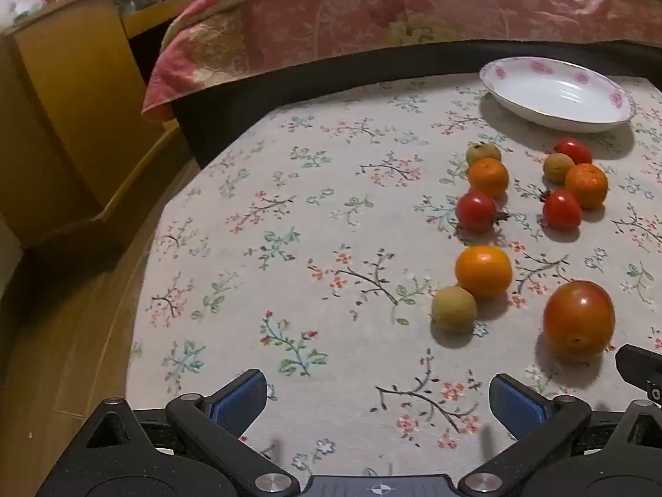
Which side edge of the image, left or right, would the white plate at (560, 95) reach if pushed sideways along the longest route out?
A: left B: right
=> A: left
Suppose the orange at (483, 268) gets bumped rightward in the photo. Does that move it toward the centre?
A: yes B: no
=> B: no
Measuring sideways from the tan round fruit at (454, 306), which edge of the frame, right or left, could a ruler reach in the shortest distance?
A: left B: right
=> B: right
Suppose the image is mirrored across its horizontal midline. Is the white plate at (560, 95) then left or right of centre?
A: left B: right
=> B: right
